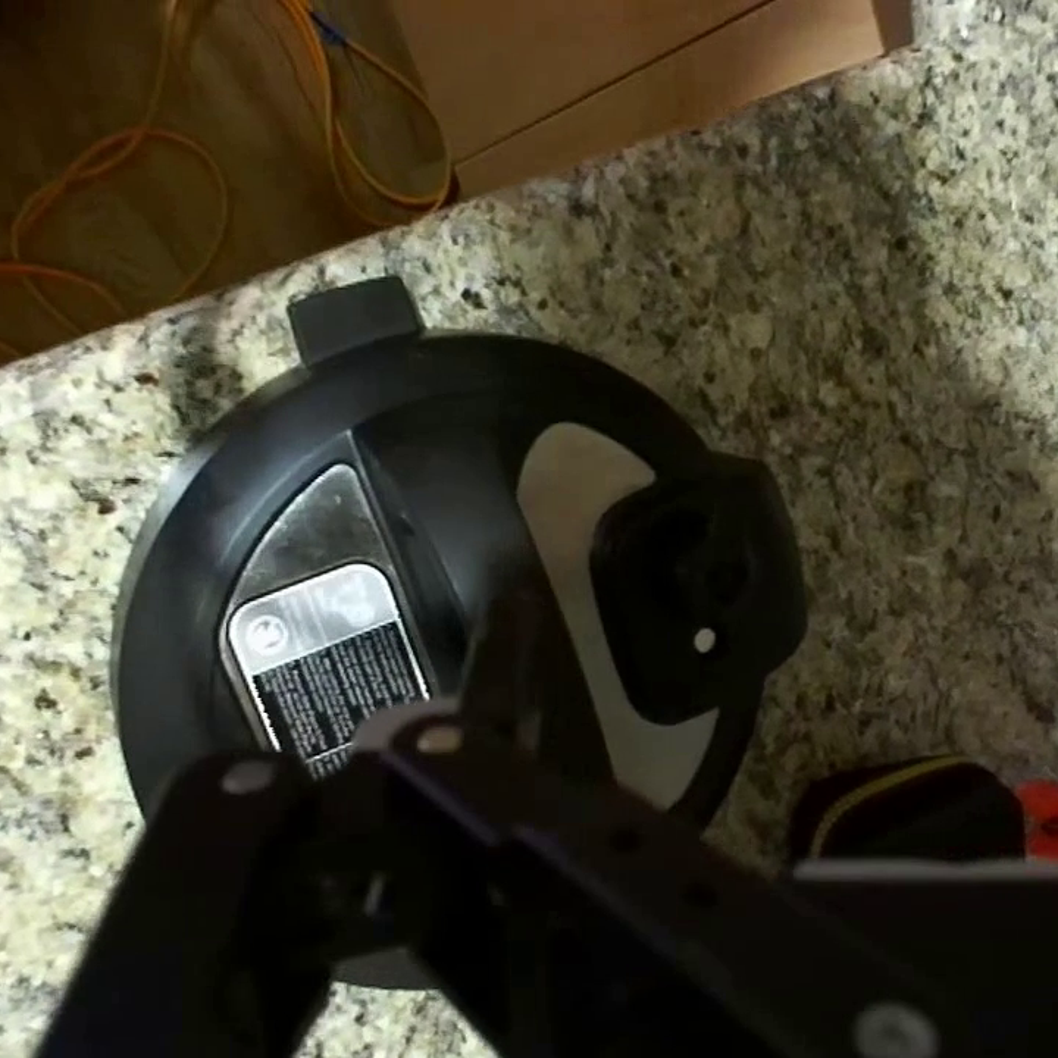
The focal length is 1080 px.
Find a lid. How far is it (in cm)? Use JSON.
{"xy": [468, 485], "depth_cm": 30.4}
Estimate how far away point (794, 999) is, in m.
0.071
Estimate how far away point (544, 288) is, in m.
0.378
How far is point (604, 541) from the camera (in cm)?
33.9
